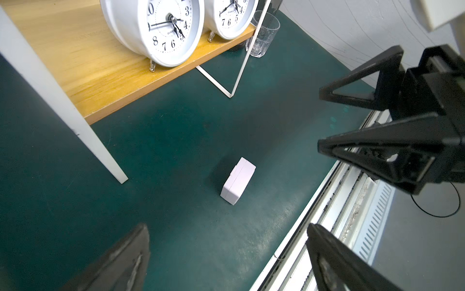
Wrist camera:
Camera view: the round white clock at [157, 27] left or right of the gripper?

Left.

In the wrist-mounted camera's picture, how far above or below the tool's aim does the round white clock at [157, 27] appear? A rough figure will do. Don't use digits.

Up: one hundred eight millimetres.

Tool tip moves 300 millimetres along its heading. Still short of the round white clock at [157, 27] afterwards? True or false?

False.

